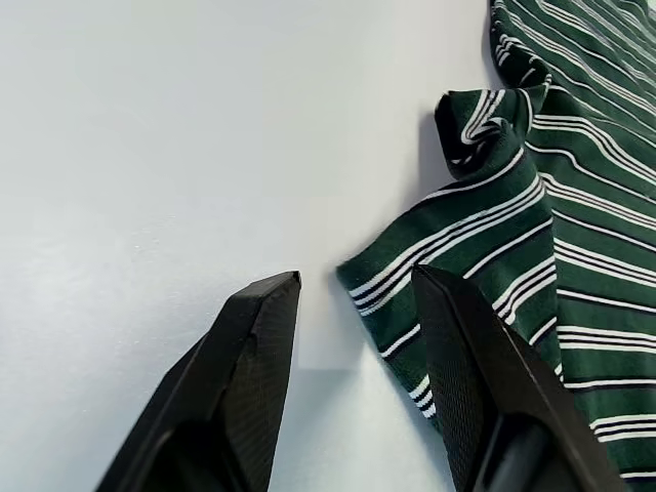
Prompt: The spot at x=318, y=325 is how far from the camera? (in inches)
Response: approx. 4.6 inches

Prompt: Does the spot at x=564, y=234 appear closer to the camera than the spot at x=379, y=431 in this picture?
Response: no

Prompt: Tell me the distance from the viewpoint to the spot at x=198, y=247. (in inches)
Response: approx. 4.2 inches

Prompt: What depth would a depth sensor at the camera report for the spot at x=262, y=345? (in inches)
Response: approx. 2.8 inches

